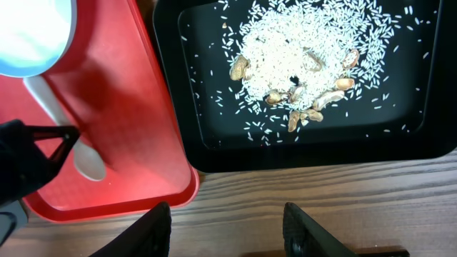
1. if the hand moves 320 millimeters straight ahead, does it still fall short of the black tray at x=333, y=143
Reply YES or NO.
NO
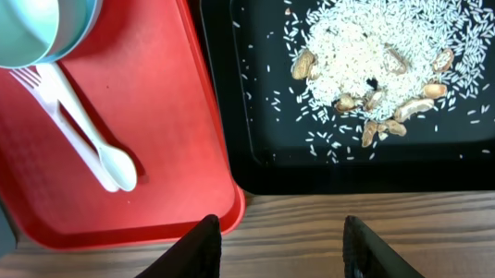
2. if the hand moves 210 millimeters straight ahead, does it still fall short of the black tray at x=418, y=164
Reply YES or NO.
NO
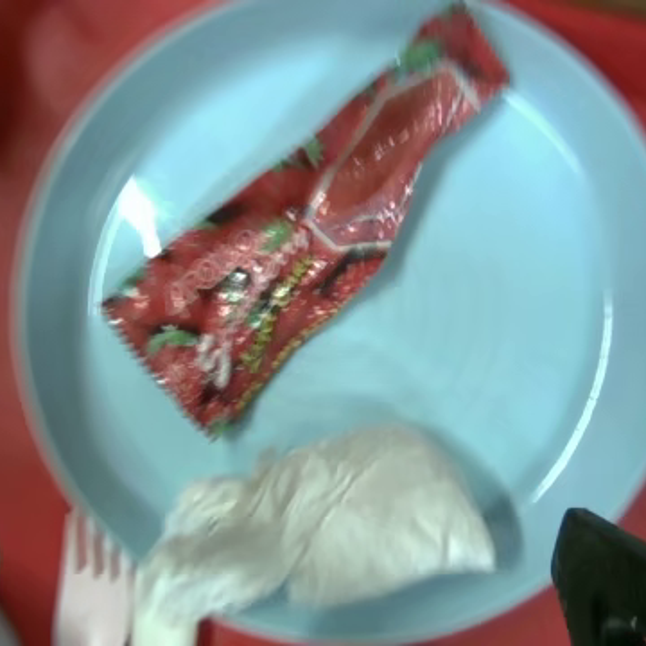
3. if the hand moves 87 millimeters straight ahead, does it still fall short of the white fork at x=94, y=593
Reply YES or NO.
NO
